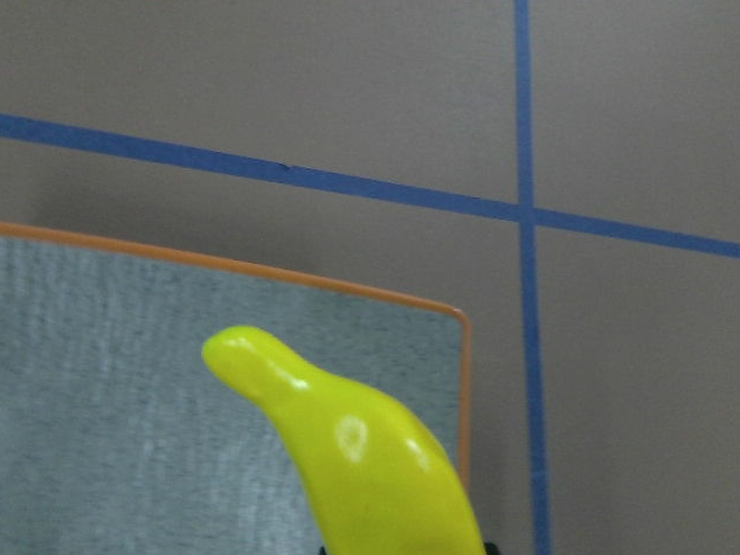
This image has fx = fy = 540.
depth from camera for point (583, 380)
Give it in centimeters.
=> 30.0
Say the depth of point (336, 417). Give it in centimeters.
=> 13.5
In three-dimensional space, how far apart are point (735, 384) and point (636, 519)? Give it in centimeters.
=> 11.4
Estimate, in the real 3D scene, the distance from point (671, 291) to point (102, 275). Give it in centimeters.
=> 31.4
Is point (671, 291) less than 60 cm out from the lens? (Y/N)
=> Y
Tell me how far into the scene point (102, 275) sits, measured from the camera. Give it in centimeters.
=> 17.5
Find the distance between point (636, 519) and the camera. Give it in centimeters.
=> 29.6
